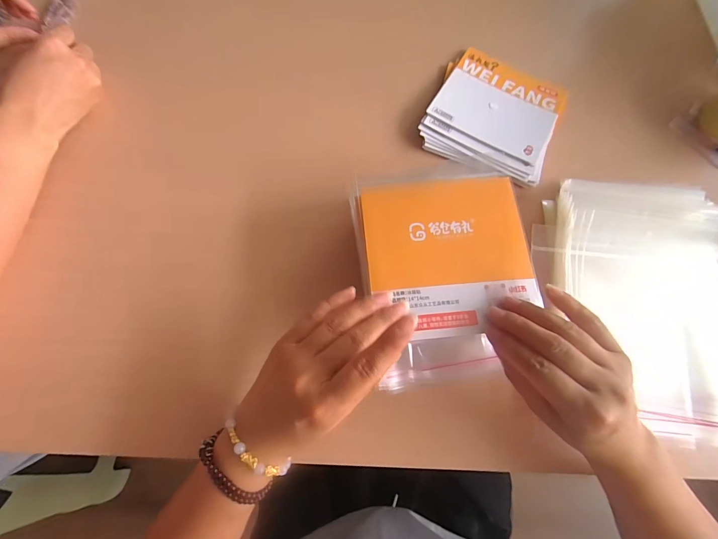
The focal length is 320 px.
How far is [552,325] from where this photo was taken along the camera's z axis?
22.2cm

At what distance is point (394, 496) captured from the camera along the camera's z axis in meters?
0.399

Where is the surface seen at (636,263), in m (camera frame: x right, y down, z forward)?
(0.269, -0.006, 0.308)

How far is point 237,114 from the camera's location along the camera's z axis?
418 millimetres

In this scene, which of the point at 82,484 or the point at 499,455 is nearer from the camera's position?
the point at 499,455

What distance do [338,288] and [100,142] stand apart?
12.57 inches

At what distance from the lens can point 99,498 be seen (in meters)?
0.847

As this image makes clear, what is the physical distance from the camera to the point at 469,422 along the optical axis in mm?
290

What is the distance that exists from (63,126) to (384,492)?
22.12 inches

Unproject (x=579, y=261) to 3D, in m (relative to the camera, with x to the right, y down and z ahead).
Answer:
(0.217, -0.008, 0.314)

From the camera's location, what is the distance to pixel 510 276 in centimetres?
26.0

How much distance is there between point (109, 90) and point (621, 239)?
0.587 meters

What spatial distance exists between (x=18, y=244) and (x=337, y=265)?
1.042ft

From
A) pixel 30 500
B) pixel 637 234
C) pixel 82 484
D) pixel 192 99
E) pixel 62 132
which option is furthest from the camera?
pixel 82 484

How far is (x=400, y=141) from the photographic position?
0.377 m

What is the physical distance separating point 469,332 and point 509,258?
0.072 meters

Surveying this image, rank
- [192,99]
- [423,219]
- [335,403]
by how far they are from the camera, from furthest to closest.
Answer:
[192,99]
[423,219]
[335,403]

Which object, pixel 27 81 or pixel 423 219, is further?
pixel 27 81

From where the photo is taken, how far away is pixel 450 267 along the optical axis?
0.264 meters

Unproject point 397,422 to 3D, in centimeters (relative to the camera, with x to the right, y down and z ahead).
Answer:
(3.5, 13.5, 28.3)

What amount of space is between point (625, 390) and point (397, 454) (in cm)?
17.8

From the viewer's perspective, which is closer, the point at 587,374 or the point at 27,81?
the point at 587,374

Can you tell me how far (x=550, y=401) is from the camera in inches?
8.27
